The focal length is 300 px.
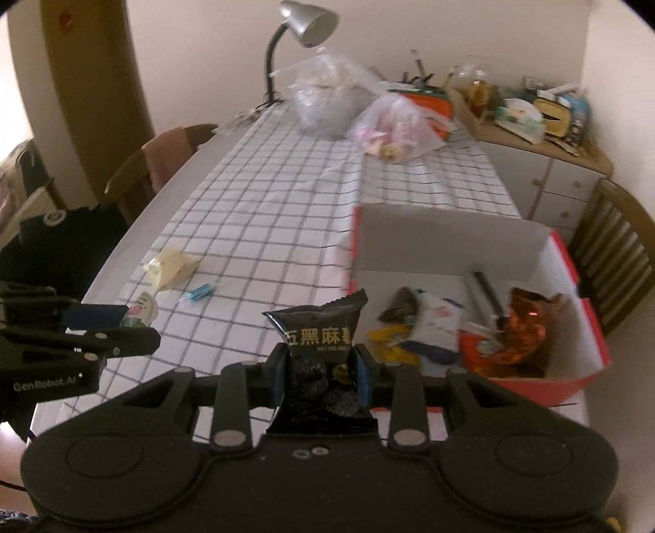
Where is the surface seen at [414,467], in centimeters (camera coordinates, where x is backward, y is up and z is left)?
(-4.8, -3.5, -1.7)

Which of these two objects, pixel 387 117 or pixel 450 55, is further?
pixel 450 55

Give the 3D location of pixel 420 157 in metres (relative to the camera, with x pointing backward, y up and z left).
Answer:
(-0.657, 0.290, -0.232)

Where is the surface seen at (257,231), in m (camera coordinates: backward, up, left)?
(-0.495, 0.080, 0.108)

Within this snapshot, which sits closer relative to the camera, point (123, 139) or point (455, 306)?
point (455, 306)

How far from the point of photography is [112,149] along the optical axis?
190.8 centimetres

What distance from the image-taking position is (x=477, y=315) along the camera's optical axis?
366mm

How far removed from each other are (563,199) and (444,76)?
0.61m

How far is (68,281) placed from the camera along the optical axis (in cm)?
60.2

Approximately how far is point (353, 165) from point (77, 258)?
0.75m

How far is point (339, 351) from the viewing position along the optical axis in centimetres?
12.3

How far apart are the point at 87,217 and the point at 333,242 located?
72.1cm

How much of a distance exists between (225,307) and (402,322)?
0.751 feet

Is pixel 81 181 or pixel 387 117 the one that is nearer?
pixel 387 117

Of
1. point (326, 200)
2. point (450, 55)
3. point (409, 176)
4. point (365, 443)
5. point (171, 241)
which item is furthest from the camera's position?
point (450, 55)

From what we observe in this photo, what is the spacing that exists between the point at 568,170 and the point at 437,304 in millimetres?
885

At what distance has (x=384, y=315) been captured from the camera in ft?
1.21

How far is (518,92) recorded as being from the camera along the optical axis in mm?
787

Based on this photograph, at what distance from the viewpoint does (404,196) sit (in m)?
0.55

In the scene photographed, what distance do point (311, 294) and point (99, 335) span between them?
0.938 feet

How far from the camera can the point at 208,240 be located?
1.597 feet

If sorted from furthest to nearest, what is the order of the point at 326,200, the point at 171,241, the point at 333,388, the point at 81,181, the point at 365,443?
the point at 81,181 > the point at 326,200 > the point at 171,241 > the point at 333,388 > the point at 365,443

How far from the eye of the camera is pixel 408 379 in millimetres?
83
